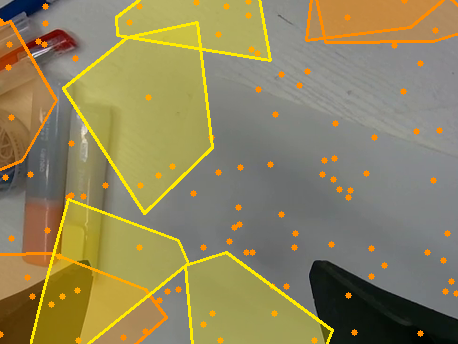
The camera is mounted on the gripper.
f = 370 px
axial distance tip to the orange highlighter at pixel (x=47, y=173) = 3.5 in
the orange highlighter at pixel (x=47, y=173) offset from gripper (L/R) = Left: 3.7 in
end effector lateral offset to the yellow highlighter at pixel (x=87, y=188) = Left: 2.7 in
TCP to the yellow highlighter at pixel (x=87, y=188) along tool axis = 3.2 in
